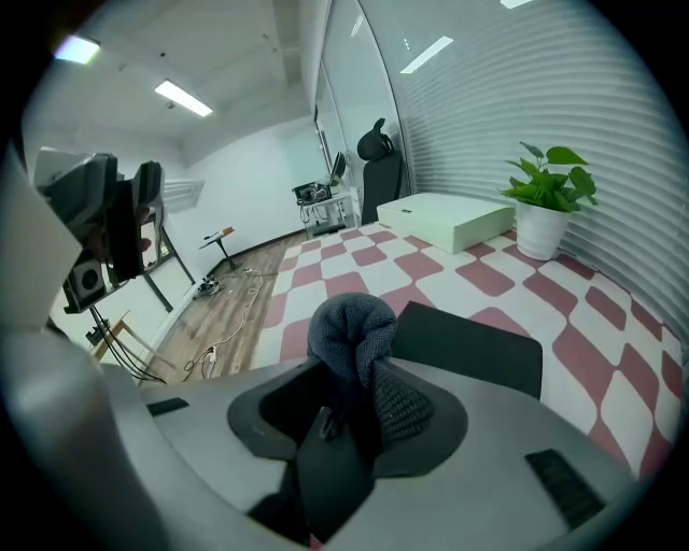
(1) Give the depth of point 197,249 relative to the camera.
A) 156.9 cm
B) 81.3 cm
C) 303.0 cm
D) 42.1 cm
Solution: C) 303.0 cm
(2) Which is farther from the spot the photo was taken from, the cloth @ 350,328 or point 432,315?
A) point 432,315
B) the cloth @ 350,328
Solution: A) point 432,315
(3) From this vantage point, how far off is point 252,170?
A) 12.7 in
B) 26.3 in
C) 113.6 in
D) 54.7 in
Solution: C) 113.6 in
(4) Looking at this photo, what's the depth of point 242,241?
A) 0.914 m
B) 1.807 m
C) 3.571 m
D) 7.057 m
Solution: C) 3.571 m
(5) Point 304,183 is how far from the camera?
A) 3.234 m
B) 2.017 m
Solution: A) 3.234 m
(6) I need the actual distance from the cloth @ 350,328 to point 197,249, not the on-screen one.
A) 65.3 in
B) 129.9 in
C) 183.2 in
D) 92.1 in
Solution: C) 183.2 in
